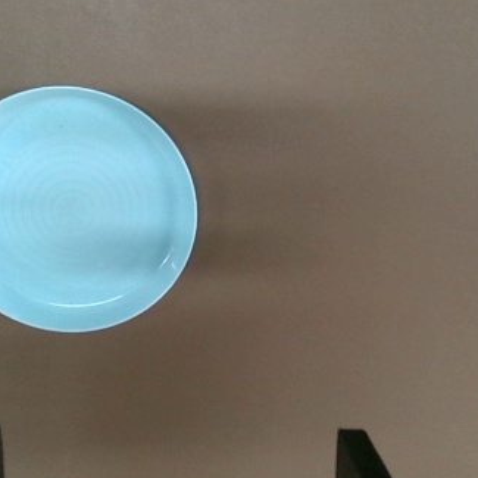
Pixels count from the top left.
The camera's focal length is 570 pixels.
- What forward advance puts the fingertips level with the plate @ (66,193) (inches)? Round it.
- Something like 11 inches.
- Looking at the image, is the plate @ (66,193) situated on the gripper's left or right?
- I'd say left.
- Teleop question: on the wrist feed, do I drive up or down to aim at the plate @ (66,193)?
- Up, as the camera sees it.
